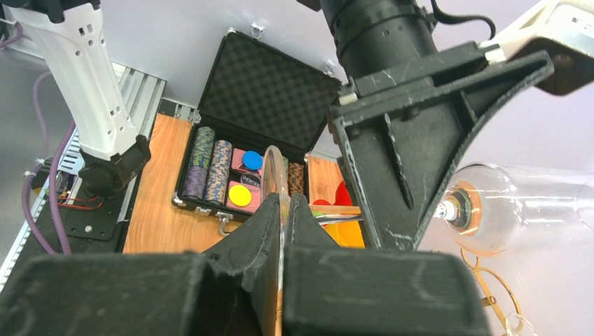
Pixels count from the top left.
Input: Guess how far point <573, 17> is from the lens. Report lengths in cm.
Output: 16.1 cm.
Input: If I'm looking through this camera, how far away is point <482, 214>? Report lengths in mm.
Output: 166 mm.
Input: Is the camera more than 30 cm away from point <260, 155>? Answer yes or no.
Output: Yes.
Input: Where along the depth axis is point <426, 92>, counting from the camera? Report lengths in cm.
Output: 13.8 cm.
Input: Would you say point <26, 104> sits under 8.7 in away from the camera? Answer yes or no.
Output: No.
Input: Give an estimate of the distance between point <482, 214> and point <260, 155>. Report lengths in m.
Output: 0.592 m.
